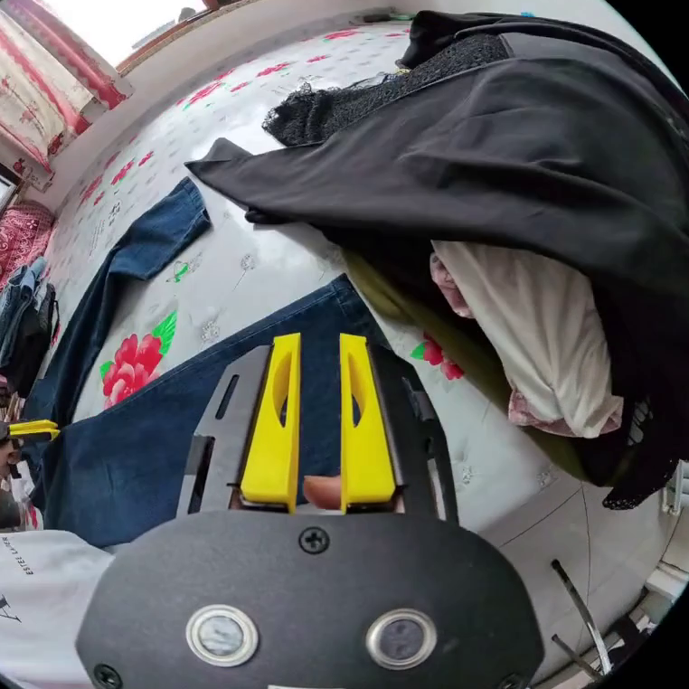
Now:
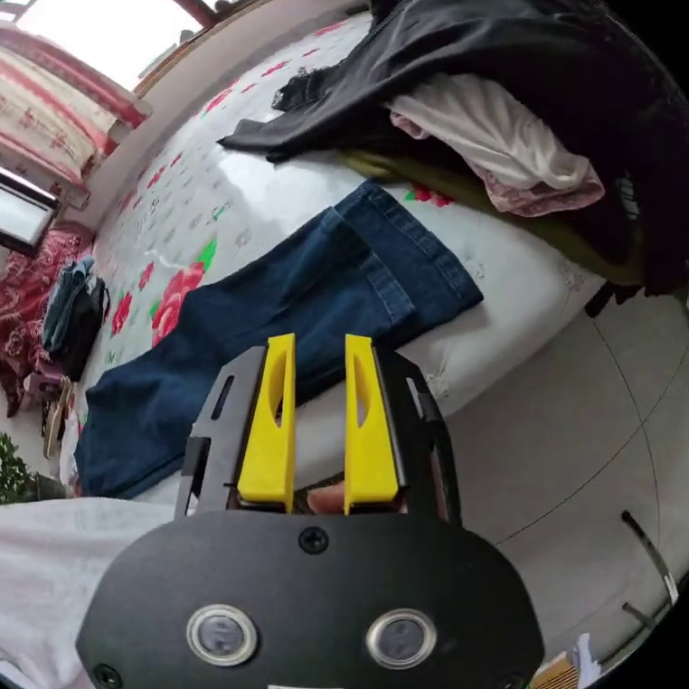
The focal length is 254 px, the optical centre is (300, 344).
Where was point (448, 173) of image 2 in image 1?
[473, 347]
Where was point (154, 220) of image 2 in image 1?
[111, 234]
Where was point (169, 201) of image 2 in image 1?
[130, 215]
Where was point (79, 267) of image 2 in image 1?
[27, 279]
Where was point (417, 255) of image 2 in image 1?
hidden
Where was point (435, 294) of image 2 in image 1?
hidden
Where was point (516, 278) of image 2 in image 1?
[496, 486]
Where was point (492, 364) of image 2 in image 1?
hidden
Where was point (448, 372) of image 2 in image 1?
hidden
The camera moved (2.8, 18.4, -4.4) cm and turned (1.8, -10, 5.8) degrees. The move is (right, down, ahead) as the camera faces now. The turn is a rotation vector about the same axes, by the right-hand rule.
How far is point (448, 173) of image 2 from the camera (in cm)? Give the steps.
In image 1: (473, 347)
Lens distortion: too large to triangulate
Depth by eye: about 22.4 cm
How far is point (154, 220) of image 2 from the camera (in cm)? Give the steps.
In image 1: (111, 234)
Lens distortion: too large to triangulate
Depth by eye: about 73.6 cm
